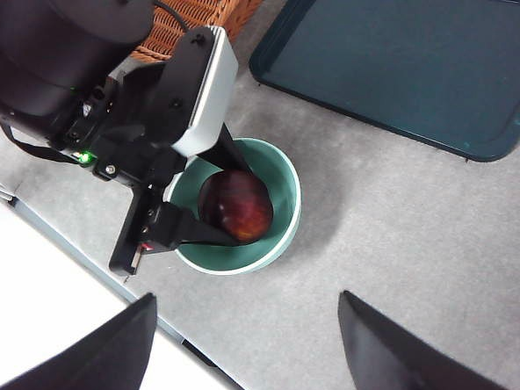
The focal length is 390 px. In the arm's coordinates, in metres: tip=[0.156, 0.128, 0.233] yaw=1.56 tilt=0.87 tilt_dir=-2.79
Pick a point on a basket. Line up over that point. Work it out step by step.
Basket: at (227, 13)
Where the gripper would land: (354, 357)
Offset right in the image ≈ -0.079 m
Offset up in the image ≈ 0.316 m
Image right, in the arm's axes = (cos(yaw), sin(yaw)) = (cos(1.56), sin(1.56)) = (0.011, 1.000)
Image up, in the arm's axes = (-sin(yaw), cos(yaw)) = (-1.000, 0.011)
Move = offset right · image right + offset up · image up = -0.079 · (0.011, 1.000) + 0.316 · (-1.000, 0.011) = (-0.317, -0.076) m
Target = tip + move = (0.156, 0.128) + (-0.317, -0.076) = (-0.161, 0.052) m
Distance to move = √((-0.317)² + (-0.076)²) = 0.326 m
Lined up to begin with (within 0.02 m)? 0.326 ≥ 0.02, so no
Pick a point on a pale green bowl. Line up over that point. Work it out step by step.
Pale green bowl: at (269, 162)
Where the gripper would land: (354, 357)
Offset right in the image ≈ -0.047 m
Offset up in the image ≈ 0.153 m
Image right, in the arm's axes = (cos(yaw), sin(yaw)) = (cos(1.56), sin(1.56)) = (0.011, 1.000)
Image up, in the arm's axes = (-sin(yaw), cos(yaw)) = (-1.000, 0.011)
Move = offset right · image right + offset up · image up = -0.047 · (0.011, 1.000) + 0.153 · (-1.000, 0.011) = (-0.154, -0.045) m
Target = tip + move = (0.156, 0.128) + (-0.154, -0.045) = (0.002, 0.083) m
Distance to move = √((-0.154)² + (-0.045)²) = 0.160 m
Lined up to begin with (within 0.02 m)? 0.160 ≥ 0.02, so no
